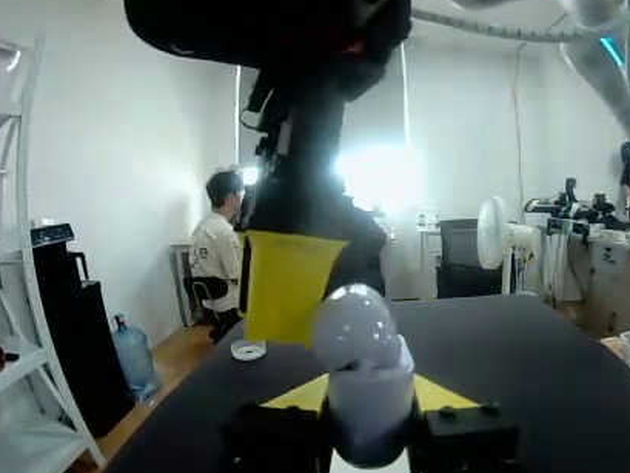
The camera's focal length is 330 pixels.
<question>Give me the depth of the surface at (236, 125). Tell me briefly.</question>
<answer>I'd estimate 2.94 meters.</answer>
<question>Give me the depth of the surface at (399, 268). Tell me briefly.</question>
<answer>I'd estimate 2.76 meters.</answer>
<question>Give me the depth of the surface at (353, 165). Tell me briefly.</question>
<answer>I'd estimate 2.75 meters.</answer>
<question>Give me the depth of the surface at (188, 177). Tell me briefly.</question>
<answer>I'd estimate 2.70 meters.</answer>
<question>Give me the depth of the surface at (615, 139). Tell me briefly.</question>
<answer>I'd estimate 2.11 meters.</answer>
<question>Give me the depth of the surface at (530, 350). Tell me briefly.</question>
<answer>I'd estimate 0.40 meters.</answer>
<question>Tell me how far into the scene the surface at (384, 193) sits, measured from the camera. Tell me briefly.</question>
<answer>Roughly 2.73 meters from the viewpoint.</answer>
